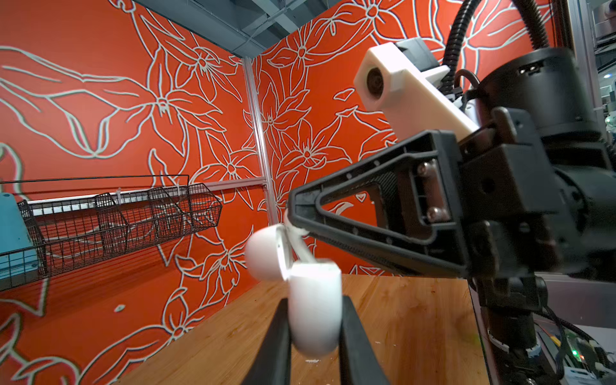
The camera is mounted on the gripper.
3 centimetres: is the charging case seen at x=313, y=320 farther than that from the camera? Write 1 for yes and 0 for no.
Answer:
1
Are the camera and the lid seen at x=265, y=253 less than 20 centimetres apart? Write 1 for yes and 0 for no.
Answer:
1
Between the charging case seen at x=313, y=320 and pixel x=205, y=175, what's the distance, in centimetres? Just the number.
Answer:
81.1
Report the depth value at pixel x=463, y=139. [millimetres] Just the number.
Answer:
115
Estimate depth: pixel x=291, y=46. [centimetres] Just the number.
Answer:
91.8
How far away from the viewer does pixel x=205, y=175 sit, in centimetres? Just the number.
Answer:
77.9
